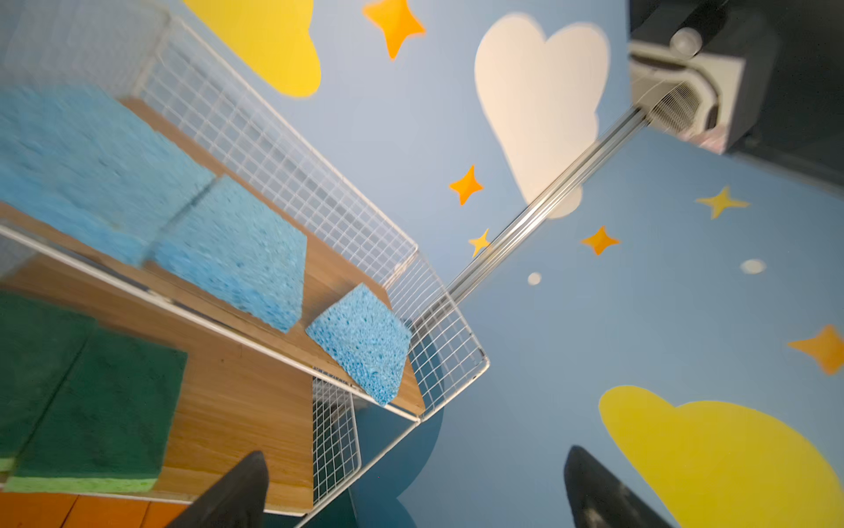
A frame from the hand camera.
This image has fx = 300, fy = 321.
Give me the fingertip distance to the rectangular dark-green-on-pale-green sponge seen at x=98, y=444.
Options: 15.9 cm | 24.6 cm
24.6 cm
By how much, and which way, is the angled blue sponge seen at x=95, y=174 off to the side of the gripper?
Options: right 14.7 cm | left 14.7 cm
left 14.7 cm
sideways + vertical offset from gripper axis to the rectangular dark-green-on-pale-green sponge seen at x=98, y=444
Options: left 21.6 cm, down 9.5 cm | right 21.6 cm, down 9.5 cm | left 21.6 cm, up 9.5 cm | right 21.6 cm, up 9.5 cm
left 21.6 cm, down 9.5 cm
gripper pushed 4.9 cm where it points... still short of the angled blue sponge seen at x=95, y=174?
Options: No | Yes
Yes
